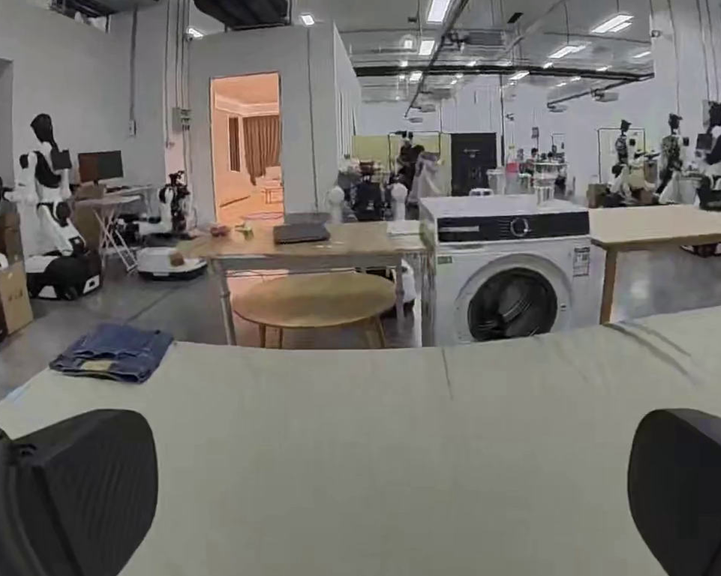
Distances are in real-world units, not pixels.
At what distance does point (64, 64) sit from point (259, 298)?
15.277ft

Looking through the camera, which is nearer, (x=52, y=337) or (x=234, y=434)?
(x=234, y=434)

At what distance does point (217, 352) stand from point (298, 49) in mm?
5885

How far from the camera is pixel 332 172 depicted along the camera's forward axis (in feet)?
20.419

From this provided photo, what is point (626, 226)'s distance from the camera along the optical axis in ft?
5.138

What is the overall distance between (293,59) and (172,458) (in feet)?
20.514

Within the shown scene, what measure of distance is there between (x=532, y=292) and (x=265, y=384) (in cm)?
108.4

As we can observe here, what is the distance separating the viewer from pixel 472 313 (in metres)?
1.538

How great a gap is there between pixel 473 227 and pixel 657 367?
77.4 centimetres

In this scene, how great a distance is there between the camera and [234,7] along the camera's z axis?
4.696m

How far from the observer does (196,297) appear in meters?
3.309

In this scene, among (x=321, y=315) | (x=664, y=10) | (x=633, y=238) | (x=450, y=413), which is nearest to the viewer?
(x=450, y=413)

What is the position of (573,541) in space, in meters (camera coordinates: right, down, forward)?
(0.267, 0.350, 0.464)

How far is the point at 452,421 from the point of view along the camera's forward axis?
78.0 centimetres

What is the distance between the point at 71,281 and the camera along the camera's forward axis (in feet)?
9.971

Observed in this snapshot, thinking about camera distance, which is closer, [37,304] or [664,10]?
[37,304]

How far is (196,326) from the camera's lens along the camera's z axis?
8.992ft

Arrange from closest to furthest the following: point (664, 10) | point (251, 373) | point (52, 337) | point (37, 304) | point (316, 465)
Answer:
point (316, 465) < point (251, 373) < point (52, 337) < point (37, 304) < point (664, 10)

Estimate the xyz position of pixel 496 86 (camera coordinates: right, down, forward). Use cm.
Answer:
(262.6, -382.3, 729.3)

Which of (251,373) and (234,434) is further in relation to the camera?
(251,373)

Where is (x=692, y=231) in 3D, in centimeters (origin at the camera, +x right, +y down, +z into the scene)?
(134.9, -16.9, 139.0)

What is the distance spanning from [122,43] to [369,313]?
19.377 feet

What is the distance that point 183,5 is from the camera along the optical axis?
512.8 cm
